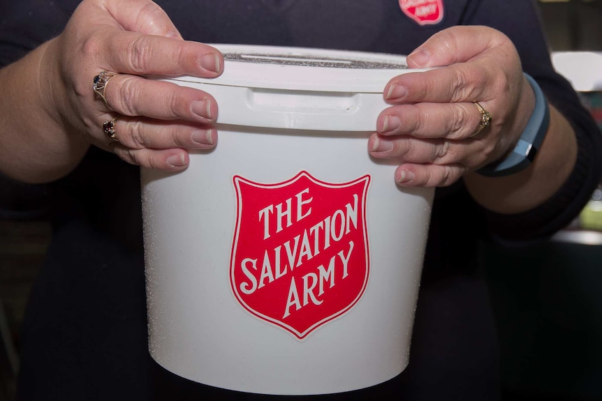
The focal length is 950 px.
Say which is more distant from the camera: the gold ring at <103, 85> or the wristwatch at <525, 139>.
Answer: That would be the wristwatch.
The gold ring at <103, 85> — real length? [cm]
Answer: 1.9 cm or so.
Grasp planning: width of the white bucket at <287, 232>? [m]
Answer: Roughly 0.201 m.
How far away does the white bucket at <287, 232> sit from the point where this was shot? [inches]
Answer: Somewhere near 21.3 in.
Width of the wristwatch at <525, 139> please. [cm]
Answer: About 1.5 cm across.
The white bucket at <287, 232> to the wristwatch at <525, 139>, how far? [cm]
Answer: ~20.7 cm
